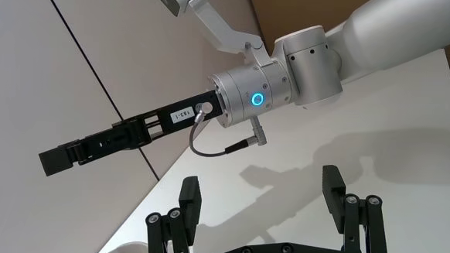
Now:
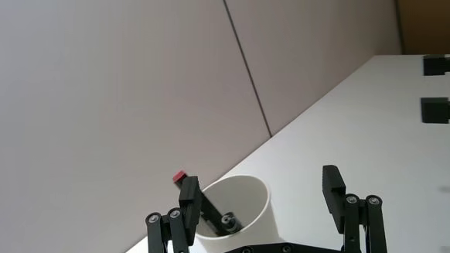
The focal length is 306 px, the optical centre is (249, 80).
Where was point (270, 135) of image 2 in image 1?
[157, 179]
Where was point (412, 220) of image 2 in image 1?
[299, 234]
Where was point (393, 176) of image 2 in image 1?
[279, 194]
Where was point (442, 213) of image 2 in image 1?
[322, 219]
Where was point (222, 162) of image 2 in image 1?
[105, 226]
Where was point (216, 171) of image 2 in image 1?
[99, 239]
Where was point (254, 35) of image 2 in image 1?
[122, 77]
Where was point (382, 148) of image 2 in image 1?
[266, 168]
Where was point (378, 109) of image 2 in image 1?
hidden
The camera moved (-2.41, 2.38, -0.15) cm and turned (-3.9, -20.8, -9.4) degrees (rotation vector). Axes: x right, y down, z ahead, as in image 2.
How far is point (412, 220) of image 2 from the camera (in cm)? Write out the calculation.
Same point in image 1: (299, 234)
Lens distortion: small
With the camera's turn undone = (299, 234) rotated by (3.9, 20.8, 9.4) degrees = (393, 241)
Shift in y = 241 − 220 = 21 px
Pixels from centre = 241 − 80 = 161 px
Depth = (focal length × move down − pixels from centre × move ahead) / shift = (306 × 2.38 − 161 × (-0.15)) / 21 = (728.28 − (-24.15)) / 21 = 752.43 / 21 = 35.8 cm
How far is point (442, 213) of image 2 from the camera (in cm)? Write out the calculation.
Same point in image 1: (322, 219)
Lens distortion: small
With the camera's turn undone = (322, 219) rotated by (3.9, 20.8, 9.4) degrees = (424, 235)
Shift in y = 235 − 213 = 22 px
Pixels from centre = 235 − 80 = 155 px
Depth = (focal length × move down − pixels from centre × move ahead) / shift = (306 × 2.38 − 155 × (-0.15)) / 22 = (728.28 − (-23.25)) / 22 = 751.53 / 22 = 34.2 cm
